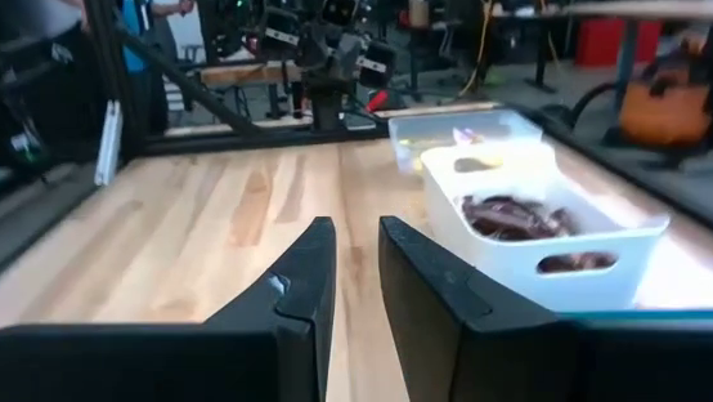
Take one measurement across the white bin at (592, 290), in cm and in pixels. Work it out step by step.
Physical span ≈ 21.7 cm
Edge pixels: (422, 154), (639, 281)
Span in pixels = sqrt((639 - 422)^2 + (281 - 154)^2) = 251 px
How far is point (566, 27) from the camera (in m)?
4.20
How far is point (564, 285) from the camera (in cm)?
29.5
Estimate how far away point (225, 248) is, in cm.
45.9
